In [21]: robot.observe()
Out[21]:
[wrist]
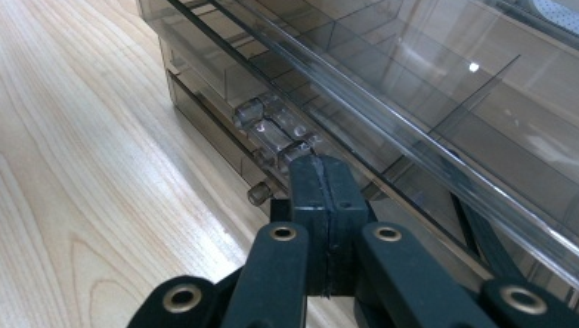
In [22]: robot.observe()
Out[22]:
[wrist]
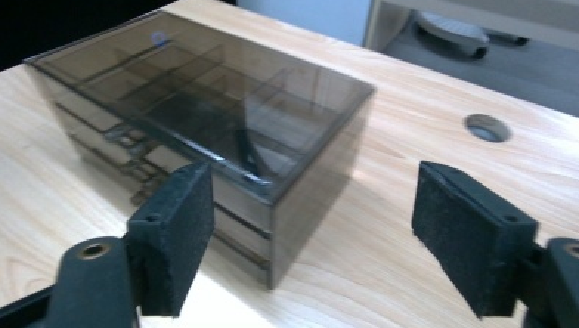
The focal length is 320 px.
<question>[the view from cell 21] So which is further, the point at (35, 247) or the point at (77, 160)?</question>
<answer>Seen from the camera, of the point at (35, 247) and the point at (77, 160) the further one is the point at (77, 160).</answer>
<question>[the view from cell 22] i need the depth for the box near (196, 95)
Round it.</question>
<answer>The camera sees the box near (196, 95) at a depth of 27cm.</answer>
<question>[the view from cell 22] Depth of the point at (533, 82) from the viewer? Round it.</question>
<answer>The range from the camera to the point at (533, 82) is 145cm.</answer>
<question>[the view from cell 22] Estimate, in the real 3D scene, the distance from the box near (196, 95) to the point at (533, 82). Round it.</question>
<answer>The 3D distance between the box near (196, 95) and the point at (533, 82) comes to 171cm.</answer>
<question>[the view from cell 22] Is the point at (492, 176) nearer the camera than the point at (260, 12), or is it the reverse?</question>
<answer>In the depth comparison of the point at (492, 176) and the point at (260, 12), the closer one is the point at (492, 176).</answer>
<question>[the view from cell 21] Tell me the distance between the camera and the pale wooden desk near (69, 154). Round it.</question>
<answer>By my estimate, the pale wooden desk near (69, 154) is 20cm from the camera.</answer>
